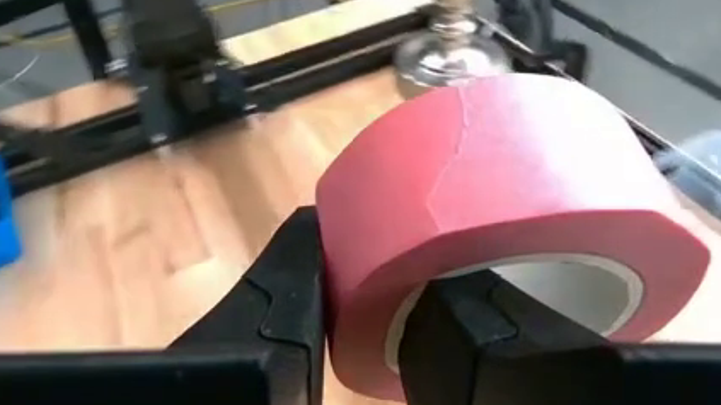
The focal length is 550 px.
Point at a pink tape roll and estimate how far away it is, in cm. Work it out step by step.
Position in the image: (496, 176)
Opposite edges: (328, 267), (665, 183)
Size in the image = √((665 − 328)² + (267 − 183)²) = 347 px
Real size ≈ 4.9 cm
Depth = focal length × real size ÷ size in the image = 550 × 4.9 ÷ 347 = 7.8 cm
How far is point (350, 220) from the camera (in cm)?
8.1
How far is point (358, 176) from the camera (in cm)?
8.4
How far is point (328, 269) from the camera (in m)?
0.083
